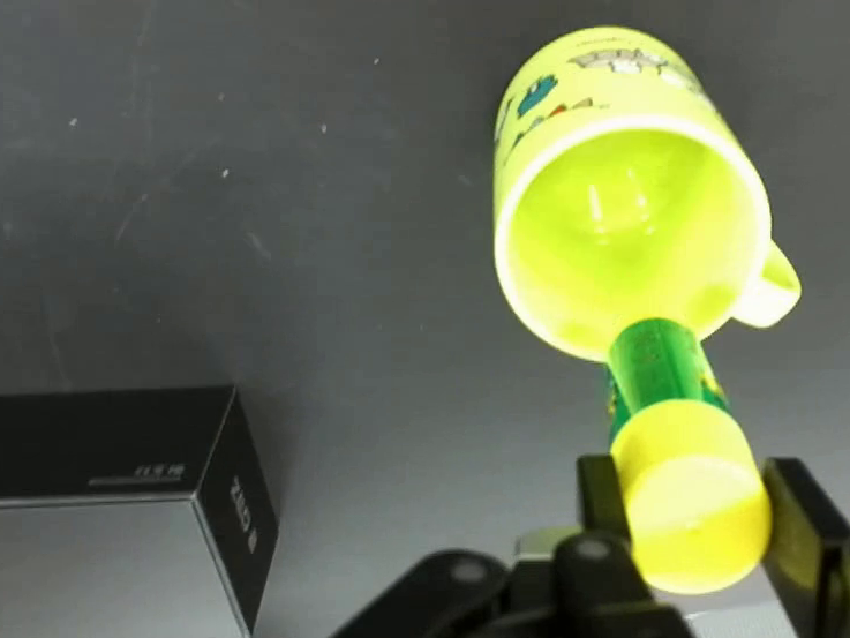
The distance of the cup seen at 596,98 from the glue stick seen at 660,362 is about 10.3 centimeters.
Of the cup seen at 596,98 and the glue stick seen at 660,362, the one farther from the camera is the cup.
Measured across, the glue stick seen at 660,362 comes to 2.6 centimeters.
